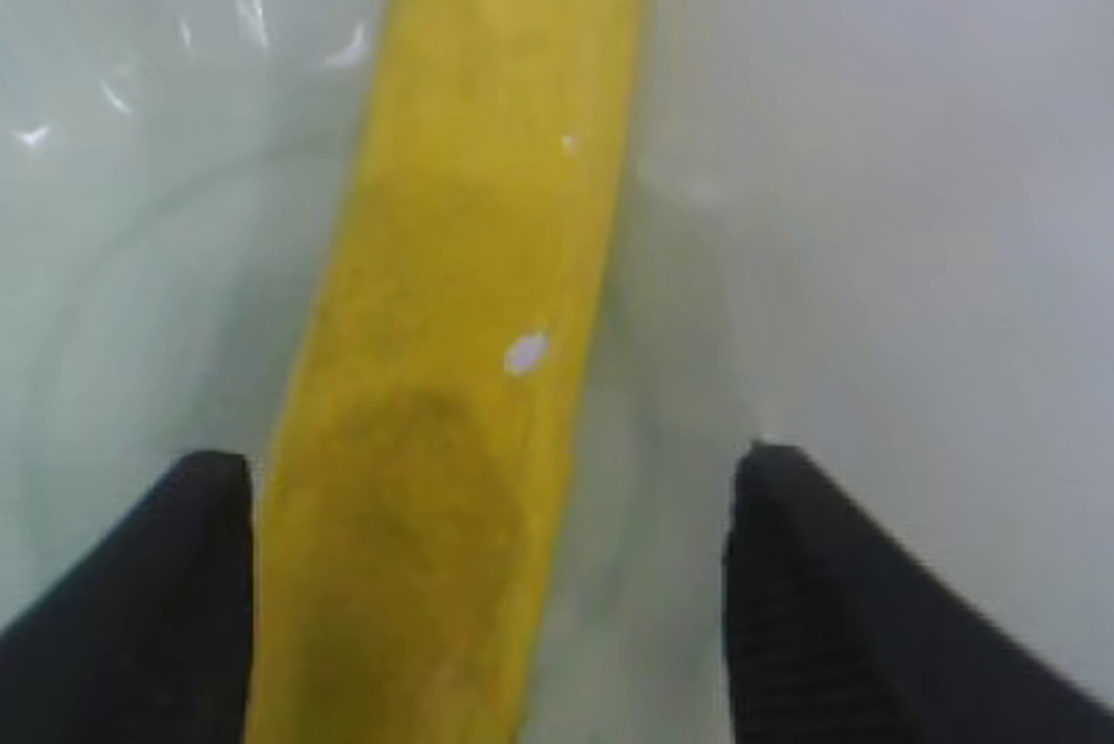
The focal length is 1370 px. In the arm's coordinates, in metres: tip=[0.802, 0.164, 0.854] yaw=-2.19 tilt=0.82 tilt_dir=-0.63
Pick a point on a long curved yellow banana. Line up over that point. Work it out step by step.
Long curved yellow banana: at (477, 207)
Going straight down, the gripper lands at: (484, 608)
Gap right in the image ≈ -0.001 m
Gap up in the image ≈ 0.048 m
Image right, in the arm's axes = (cos(yaw), sin(yaw)) = (cos(-2.19), sin(-2.19)) = (-0.580, -0.814)
Image up, in the arm's axes = (-sin(yaw), cos(yaw)) = (0.814, -0.580)
Move = gap right × image right + gap up × image up = -0.001 × (-0.580, -0.814) + 0.048 × (0.814, -0.580) = (0.040, -0.027) m
Goal = tip + move = (0.802, 0.164) + (0.040, -0.027) = (0.842, 0.137) m
Length of the move = √(0.040² + (-0.027)²) = 0.048 m
Lined up already (within 0.02 m)? 0.048 ≥ 0.02, so no
